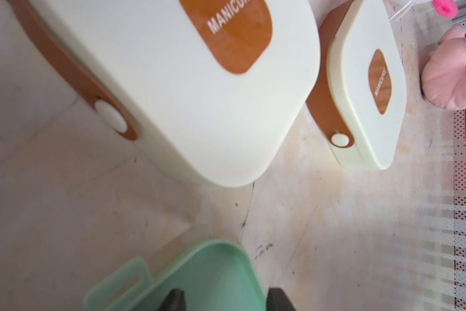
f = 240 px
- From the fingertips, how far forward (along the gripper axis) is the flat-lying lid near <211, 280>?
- roughly 12 mm
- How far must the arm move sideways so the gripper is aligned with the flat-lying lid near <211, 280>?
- 5 mm left
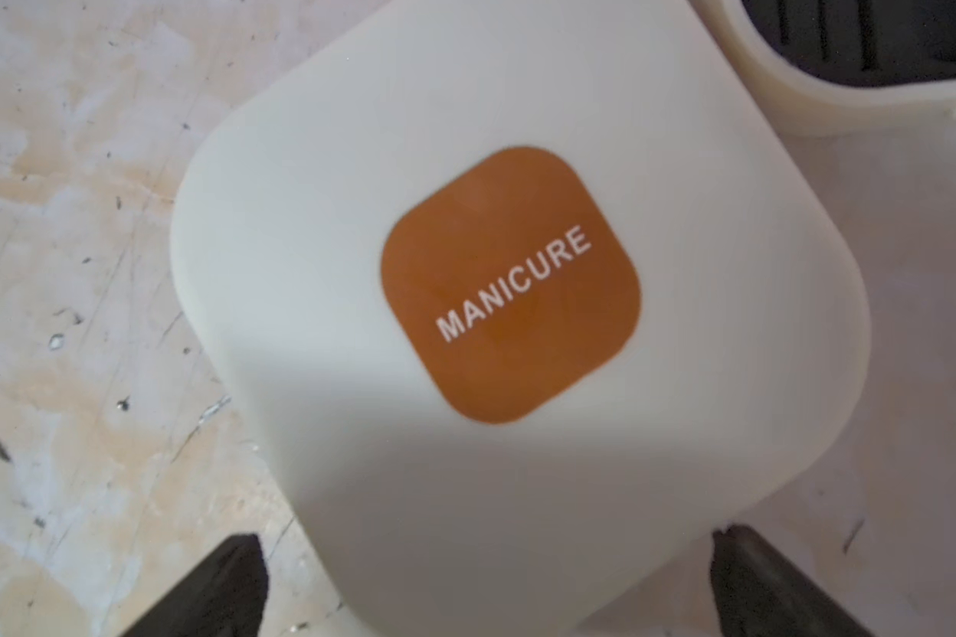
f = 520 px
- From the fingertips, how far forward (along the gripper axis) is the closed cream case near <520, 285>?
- roughly 22 mm
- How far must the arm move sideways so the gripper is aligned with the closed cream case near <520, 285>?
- 7 mm right
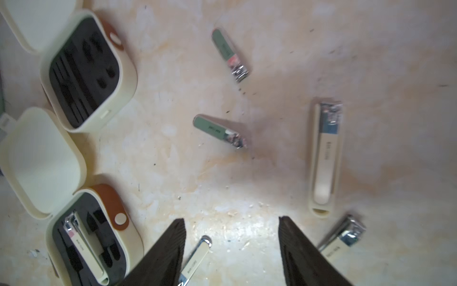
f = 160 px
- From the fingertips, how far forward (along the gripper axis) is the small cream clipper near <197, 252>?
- roughly 38 mm
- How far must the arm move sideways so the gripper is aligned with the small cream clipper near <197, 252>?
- 33 mm left
